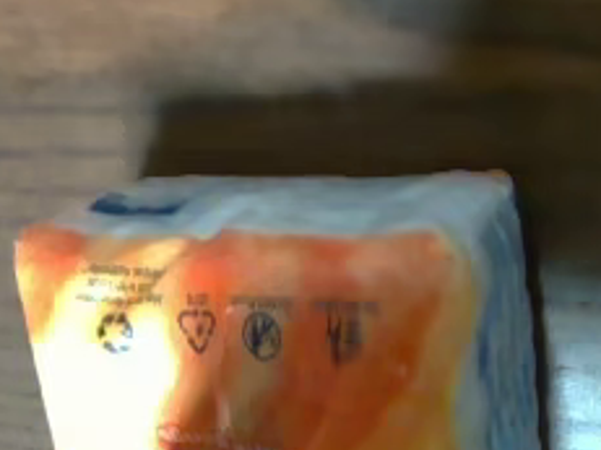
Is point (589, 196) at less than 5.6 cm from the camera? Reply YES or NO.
NO
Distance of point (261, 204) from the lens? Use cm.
about 9.4 cm
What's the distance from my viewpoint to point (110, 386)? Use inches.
about 3.7 in
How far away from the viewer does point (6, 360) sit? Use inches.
about 5.3 in
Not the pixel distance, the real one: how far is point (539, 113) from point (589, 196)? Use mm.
about 11 mm
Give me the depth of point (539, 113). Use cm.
about 9.1 cm
